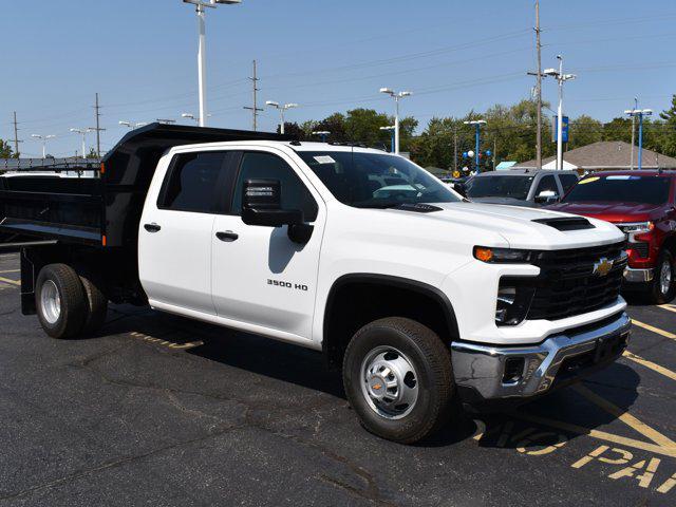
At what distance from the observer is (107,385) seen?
5.64 metres

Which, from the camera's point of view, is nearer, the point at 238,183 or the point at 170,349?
the point at 238,183

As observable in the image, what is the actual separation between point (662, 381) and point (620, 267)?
5.37 feet

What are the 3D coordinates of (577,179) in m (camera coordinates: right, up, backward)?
(5.11, 1.59, -14.66)

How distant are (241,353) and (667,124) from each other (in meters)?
79.9

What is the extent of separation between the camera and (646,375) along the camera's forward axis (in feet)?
19.5

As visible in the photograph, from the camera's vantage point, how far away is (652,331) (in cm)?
762

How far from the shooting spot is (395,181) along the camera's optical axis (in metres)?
5.26

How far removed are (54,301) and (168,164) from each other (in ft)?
7.57

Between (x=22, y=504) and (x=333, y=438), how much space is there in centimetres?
184

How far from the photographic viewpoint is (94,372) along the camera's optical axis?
600 cm

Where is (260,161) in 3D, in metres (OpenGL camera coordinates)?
(-0.60, 0.71, -5.29)

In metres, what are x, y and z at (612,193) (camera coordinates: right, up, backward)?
(4.03, 0.88, -10.10)

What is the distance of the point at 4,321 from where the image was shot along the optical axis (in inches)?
319

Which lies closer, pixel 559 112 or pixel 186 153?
pixel 186 153

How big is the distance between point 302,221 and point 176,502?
1.97m

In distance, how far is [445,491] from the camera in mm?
3732

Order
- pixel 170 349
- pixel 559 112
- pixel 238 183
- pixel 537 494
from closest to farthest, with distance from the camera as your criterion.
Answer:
pixel 537 494, pixel 238 183, pixel 170 349, pixel 559 112

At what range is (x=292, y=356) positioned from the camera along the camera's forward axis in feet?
21.4

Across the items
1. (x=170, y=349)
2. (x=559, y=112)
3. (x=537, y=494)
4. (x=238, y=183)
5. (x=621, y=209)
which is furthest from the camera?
(x=559, y=112)

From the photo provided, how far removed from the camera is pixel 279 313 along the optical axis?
4.91 m

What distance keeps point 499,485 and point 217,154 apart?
3369mm
